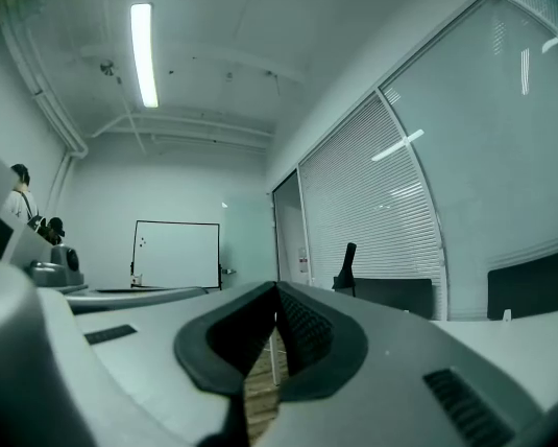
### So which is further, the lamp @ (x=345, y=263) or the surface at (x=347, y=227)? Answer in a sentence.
The farther one is the surface at (x=347, y=227).

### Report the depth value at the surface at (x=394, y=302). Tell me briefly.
Roughly 82 centimetres.

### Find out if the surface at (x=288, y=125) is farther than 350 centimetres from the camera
No.

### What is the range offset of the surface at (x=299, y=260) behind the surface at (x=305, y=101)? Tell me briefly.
Estimated 75 centimetres.

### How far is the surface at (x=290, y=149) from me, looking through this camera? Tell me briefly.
Roughly 204 centimetres.

